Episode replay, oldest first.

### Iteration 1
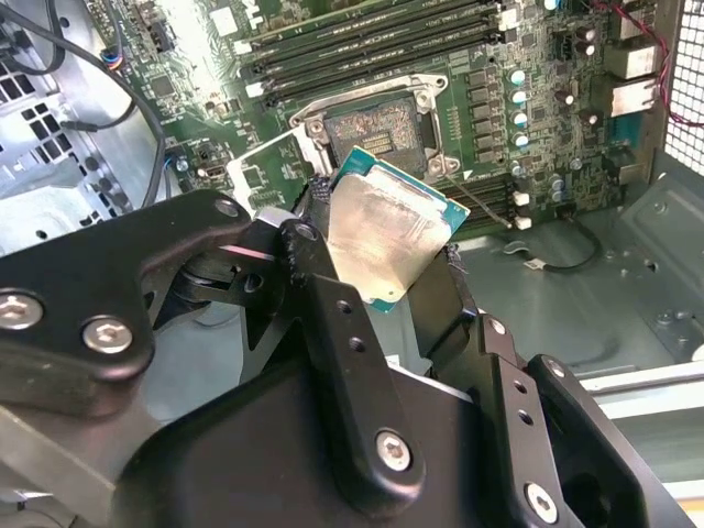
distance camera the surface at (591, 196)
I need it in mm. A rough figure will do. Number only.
310

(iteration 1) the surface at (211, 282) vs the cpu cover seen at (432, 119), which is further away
cpu cover seen at (432, 119)


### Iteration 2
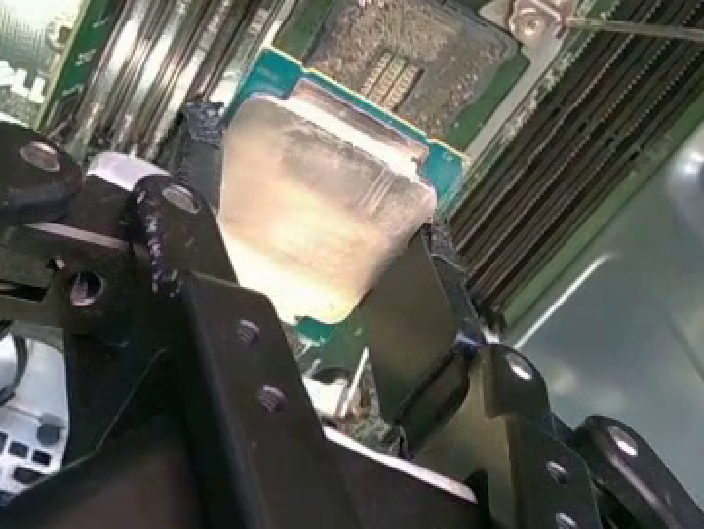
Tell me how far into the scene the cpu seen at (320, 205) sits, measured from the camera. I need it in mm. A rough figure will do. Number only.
146

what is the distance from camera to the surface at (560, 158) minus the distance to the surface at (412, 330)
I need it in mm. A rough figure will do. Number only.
104

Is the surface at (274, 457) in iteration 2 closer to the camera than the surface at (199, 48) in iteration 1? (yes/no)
yes

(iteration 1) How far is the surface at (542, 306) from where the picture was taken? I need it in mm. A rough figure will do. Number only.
265

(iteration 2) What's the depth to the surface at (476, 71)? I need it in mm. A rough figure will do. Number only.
226

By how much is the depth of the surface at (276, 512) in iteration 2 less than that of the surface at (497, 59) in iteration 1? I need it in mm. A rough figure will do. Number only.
194

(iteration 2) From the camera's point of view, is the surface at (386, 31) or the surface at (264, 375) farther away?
surface at (386, 31)

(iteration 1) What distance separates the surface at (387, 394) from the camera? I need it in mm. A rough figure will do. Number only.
71

